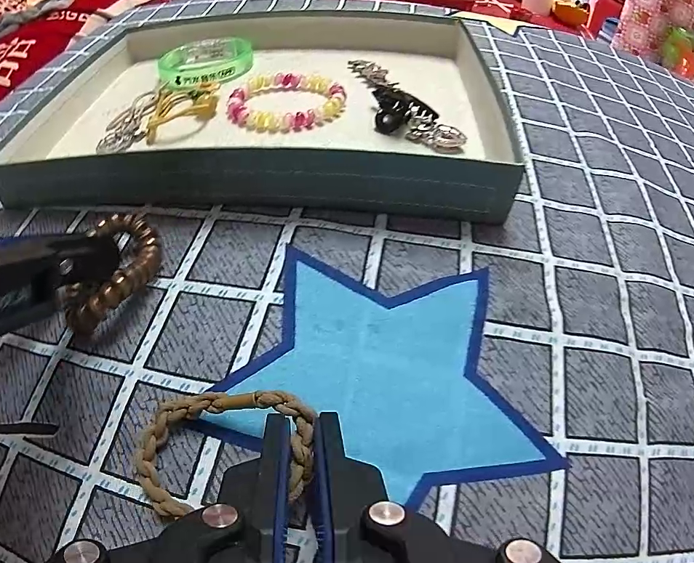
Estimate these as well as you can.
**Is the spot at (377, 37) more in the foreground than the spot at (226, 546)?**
Nope.

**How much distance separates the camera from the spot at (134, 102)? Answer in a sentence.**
The spot at (134, 102) has a depth from the camera of 26.8 centimeters.

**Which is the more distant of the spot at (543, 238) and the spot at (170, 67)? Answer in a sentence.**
Depth comparison of the spot at (543, 238) and the spot at (170, 67): the farther is the spot at (170, 67).

